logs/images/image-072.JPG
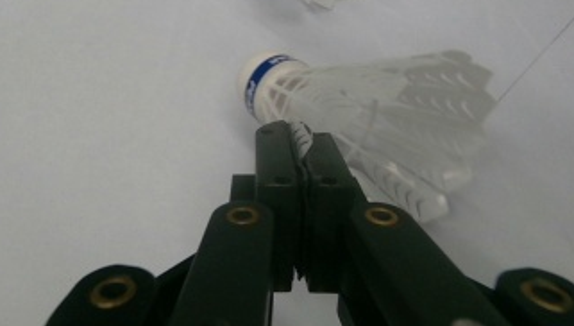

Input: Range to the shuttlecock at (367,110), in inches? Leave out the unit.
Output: 4.9
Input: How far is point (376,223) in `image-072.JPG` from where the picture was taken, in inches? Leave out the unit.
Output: 2.9
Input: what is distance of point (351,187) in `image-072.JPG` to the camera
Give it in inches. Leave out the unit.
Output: 3.1
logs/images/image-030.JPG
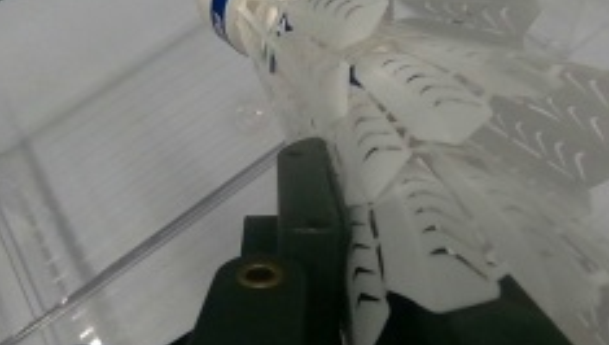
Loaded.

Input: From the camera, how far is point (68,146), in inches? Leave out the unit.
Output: 11.0
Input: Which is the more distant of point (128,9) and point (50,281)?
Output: point (128,9)
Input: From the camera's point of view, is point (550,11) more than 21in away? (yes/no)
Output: no
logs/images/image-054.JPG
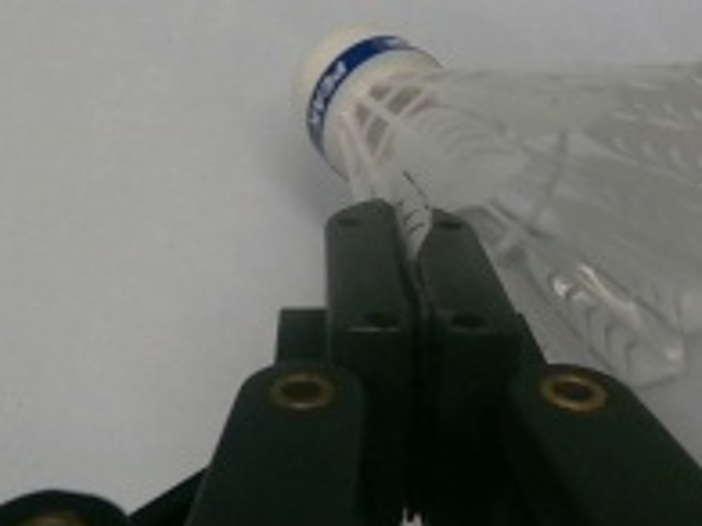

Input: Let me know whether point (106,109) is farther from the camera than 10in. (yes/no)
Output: no
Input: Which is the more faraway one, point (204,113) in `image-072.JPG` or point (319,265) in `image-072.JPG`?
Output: point (204,113) in `image-072.JPG`
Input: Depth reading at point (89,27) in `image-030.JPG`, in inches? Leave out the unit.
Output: 12.8
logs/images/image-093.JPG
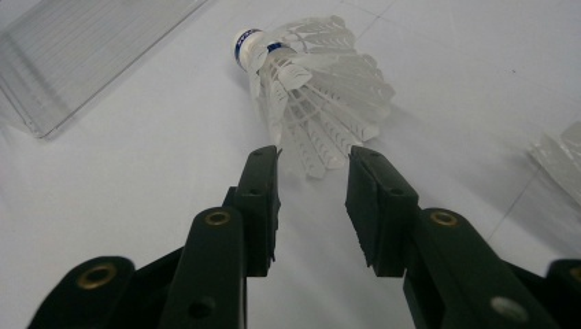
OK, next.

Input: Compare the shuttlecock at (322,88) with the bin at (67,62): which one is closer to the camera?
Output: shuttlecock
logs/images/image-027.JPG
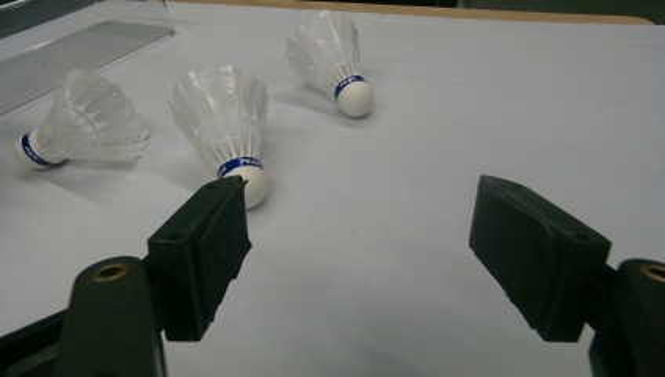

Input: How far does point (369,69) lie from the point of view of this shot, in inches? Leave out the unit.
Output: 12.2
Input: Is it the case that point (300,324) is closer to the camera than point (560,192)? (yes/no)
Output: yes
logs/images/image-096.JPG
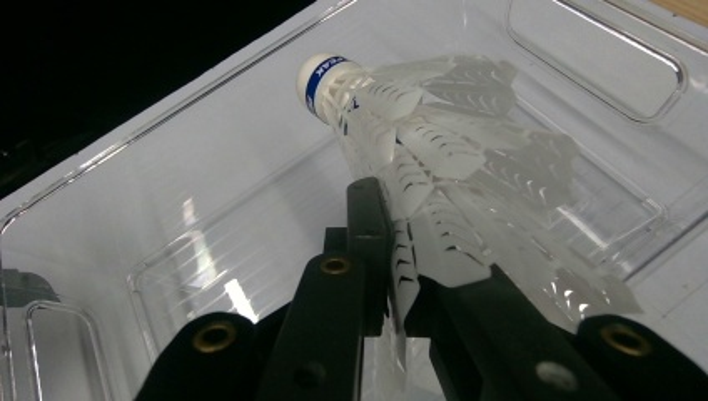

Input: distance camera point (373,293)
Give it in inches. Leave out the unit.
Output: 3.1
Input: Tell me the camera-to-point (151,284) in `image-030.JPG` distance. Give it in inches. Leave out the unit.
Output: 9.1
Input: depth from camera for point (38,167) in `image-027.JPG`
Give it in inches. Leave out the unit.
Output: 9.2
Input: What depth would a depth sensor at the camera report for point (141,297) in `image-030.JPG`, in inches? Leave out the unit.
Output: 9.0
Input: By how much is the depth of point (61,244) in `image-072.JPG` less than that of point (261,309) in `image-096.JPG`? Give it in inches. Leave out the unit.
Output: 1.7
